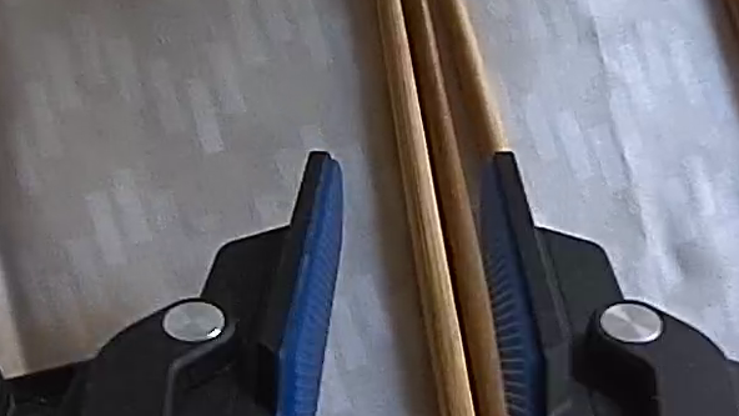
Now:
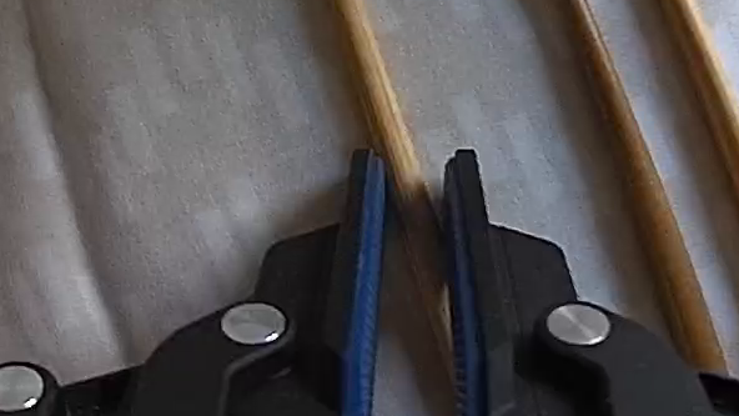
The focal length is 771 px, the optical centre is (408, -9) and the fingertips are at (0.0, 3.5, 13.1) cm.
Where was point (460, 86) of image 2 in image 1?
[308, 117]
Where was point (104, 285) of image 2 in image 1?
[3, 244]
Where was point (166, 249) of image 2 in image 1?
[59, 220]
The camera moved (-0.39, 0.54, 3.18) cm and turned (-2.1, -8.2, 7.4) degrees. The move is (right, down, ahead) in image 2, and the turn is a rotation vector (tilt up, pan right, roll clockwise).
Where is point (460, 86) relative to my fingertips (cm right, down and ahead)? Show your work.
Match in image 1: (308, 117)
Lens distortion: too large to triangulate
Estimated depth ≈ 13.4 cm
Right of the camera = (x - centre x) · depth / focal length = (460 - 408) · 13.4 / 771 = 0.9 cm
Down from the camera = (y - centre y) · depth / focal length = (86 - (-9)) · 13.4 / 771 = 1.7 cm
From the fingertips = (right, down, depth) - fingertips = (0.9, 1.7, 13.4) - (0.0, 3.5, 13.1) = (0.9, -1.8, 0.3) cm
Between the fingers? maybe
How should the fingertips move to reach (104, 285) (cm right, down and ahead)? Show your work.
Match in image 1: (3, 244)
Lens distortion: too large to triangulate
Estimated depth ≈ 12.5 cm
Right of the camera ≈ -5.5 cm
Down from the camera ≈ 5.4 cm
From the fingertips = (right, down, depth) - fingertips = (-5.5, 5.4, 12.5) - (0.0, 3.5, 13.1) = (-5.5, 1.9, -0.6) cm
Between the fingers? no
